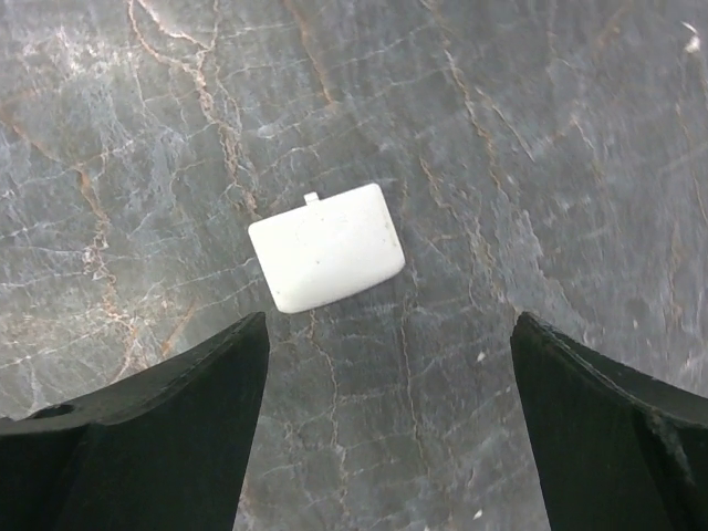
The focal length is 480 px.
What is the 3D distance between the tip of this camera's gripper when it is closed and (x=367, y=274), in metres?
0.029

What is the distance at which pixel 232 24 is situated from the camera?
6.33 inches

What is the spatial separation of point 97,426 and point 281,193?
11.4 centimetres

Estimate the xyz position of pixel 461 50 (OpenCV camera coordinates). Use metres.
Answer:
(0.040, -0.080, 0.174)

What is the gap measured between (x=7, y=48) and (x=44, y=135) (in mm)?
26

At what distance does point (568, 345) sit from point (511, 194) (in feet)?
0.302

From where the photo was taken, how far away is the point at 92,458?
2.56 inches

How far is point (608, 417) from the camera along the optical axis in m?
0.078

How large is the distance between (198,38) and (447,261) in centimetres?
11.6

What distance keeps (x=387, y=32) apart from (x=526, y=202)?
83mm

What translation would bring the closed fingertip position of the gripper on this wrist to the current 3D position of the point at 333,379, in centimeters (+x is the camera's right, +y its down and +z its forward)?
(-1.9, 2.6, 3.5)

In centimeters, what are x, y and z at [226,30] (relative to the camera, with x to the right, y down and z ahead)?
(-4.2, -7.7, 16.1)

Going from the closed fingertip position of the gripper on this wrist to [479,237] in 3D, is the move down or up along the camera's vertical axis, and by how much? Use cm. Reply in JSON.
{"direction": "up", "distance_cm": 2.8}

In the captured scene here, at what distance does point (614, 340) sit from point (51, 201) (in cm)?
22.3

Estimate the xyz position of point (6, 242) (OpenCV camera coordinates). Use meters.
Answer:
(-0.109, -0.007, 0.159)

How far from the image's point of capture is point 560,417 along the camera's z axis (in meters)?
0.102

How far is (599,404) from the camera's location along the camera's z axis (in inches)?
3.23

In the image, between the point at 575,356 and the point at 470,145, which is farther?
the point at 470,145

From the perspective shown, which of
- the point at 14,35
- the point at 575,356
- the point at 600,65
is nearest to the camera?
the point at 575,356

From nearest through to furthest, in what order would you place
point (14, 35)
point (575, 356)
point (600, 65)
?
point (575, 356) < point (14, 35) < point (600, 65)

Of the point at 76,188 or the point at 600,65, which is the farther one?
the point at 600,65

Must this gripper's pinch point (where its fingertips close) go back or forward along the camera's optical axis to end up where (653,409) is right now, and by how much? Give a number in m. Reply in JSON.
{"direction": "back", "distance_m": 0.078}

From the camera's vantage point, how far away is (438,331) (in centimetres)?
18.8

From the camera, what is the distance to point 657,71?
0.189m

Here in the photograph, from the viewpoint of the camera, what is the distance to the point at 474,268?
0.187 meters

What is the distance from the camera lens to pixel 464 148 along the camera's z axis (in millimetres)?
180
